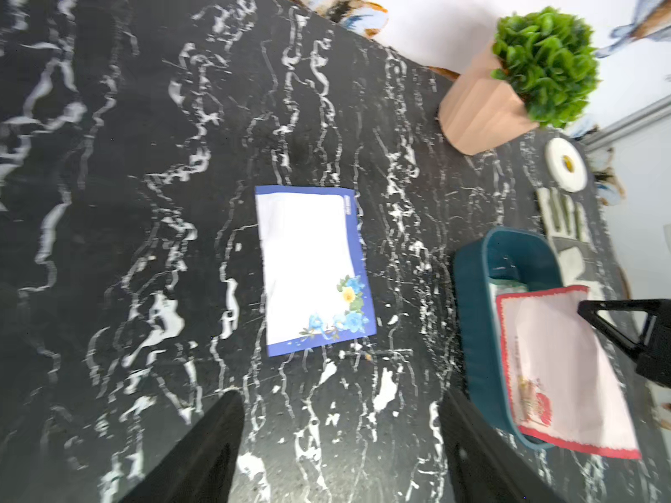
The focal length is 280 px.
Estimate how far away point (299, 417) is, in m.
0.267
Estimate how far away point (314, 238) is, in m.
0.313
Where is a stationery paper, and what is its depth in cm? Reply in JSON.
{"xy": [320, 309], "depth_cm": 29.7}
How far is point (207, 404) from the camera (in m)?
0.238
